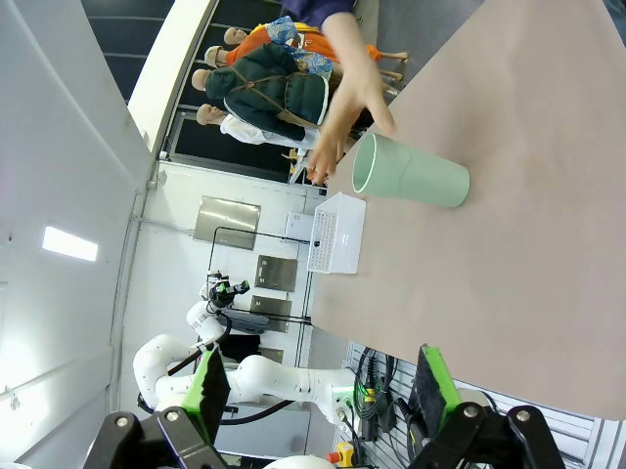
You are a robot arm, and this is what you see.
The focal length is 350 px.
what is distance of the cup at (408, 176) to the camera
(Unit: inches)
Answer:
Depth: 17.8 in.
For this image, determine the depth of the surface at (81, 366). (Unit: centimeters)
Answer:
It's about 268.5 cm away.
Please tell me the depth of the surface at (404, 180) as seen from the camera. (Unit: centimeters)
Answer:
Maybe 45.5 cm.
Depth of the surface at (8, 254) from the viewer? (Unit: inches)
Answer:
Looks like 60.4 in.
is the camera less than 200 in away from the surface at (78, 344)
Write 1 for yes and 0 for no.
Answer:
1
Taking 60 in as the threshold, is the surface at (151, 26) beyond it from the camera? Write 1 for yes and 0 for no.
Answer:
1
